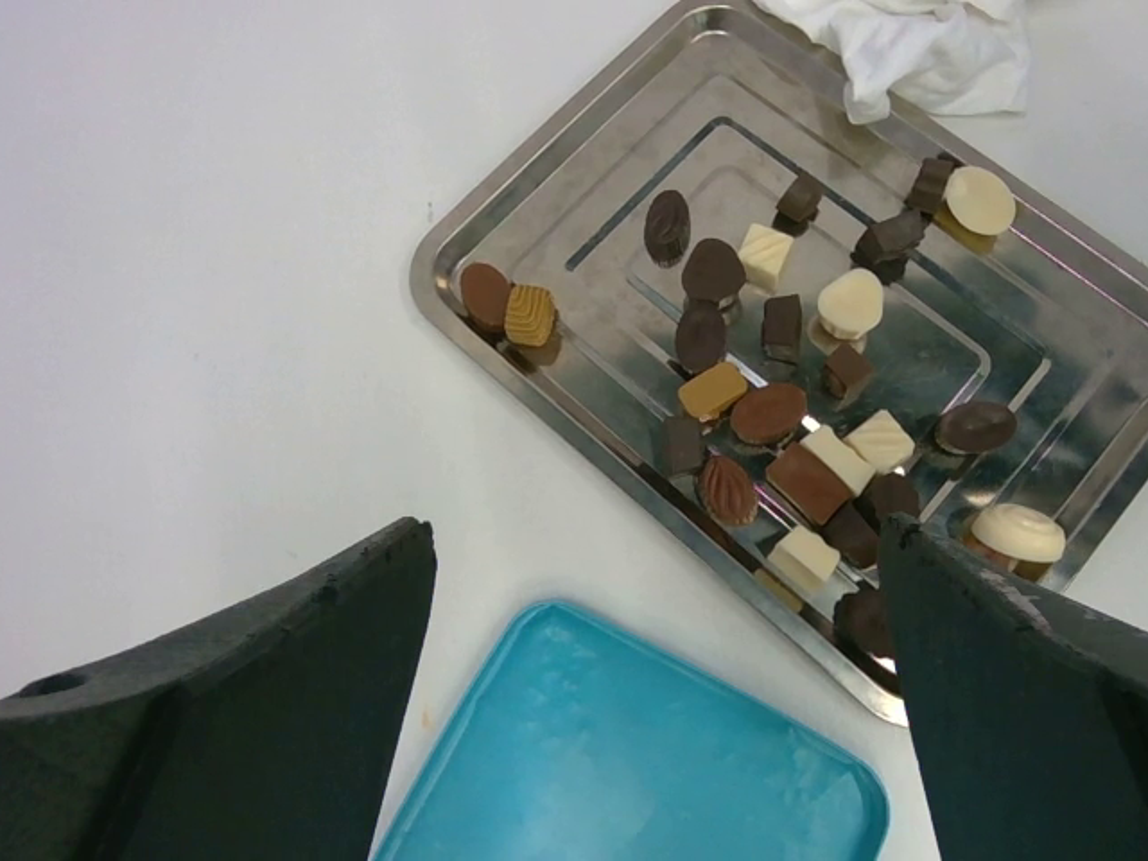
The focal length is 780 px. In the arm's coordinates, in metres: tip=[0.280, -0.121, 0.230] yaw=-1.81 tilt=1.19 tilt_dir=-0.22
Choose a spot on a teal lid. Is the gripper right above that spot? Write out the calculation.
Teal lid: pixel (643, 754)
Where the gripper would land: (683, 615)
Error right in the image: about -0.018 m
Error up in the image: about -0.060 m
Image right, in the arm's axes = (cos(yaw), sin(yaw)) = (cos(-1.81), sin(-1.81)) = (-0.237, -0.972)
Image up, in the arm's axes = (-sin(yaw), cos(yaw)) = (0.972, -0.237)
Move = error right * image right + error up * image up = -0.018 * (-0.237, -0.972) + (-0.060) * (0.972, -0.237) = (-0.054, 0.032) m
Goal = tip + move = (0.280, -0.121) + (-0.054, 0.032) = (0.226, -0.089) m
Distance to move = sqrt((-0.054)^2 + 0.032^2) = 0.063 m
Lined up (within 0.02 m)? 0.063 >= 0.02, so no
